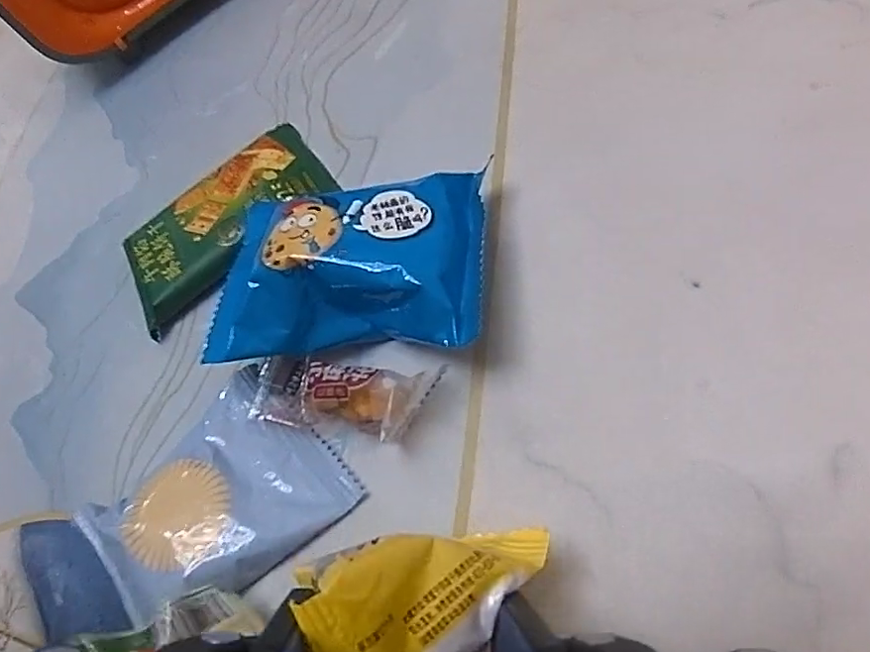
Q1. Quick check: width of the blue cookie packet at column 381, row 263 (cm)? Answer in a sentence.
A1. In reality, the blue cookie packet at column 381, row 263 is 4.6cm wide.

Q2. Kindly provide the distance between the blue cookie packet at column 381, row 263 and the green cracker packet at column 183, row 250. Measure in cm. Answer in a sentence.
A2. The direct distance between the blue cookie packet at column 381, row 263 and the green cracker packet at column 183, row 250 works out to 9.8cm.

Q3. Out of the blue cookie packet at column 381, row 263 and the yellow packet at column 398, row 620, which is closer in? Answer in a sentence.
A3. Between the blue cookie packet at column 381, row 263 and the yellow packet at column 398, row 620, the one more in the foreground is the yellow packet.

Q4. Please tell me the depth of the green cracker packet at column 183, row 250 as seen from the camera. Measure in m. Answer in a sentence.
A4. Looking through the camera, the green cracker packet at column 183, row 250 is about 0.260m away.

